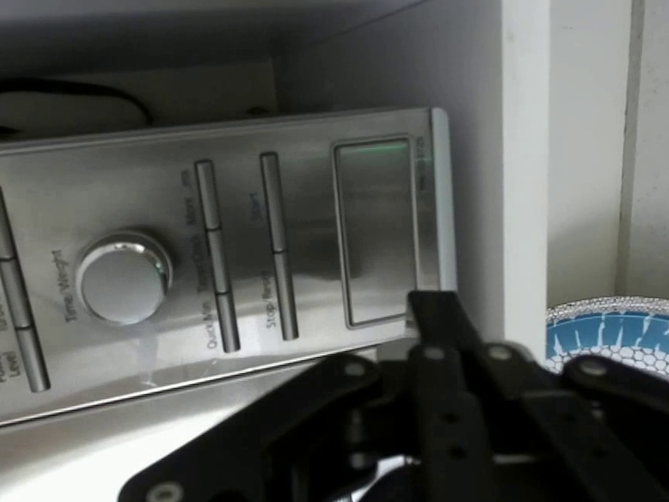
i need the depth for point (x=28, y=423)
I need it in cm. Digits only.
18.1
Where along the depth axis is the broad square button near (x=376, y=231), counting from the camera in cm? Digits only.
20.8
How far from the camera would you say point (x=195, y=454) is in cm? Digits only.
9.2
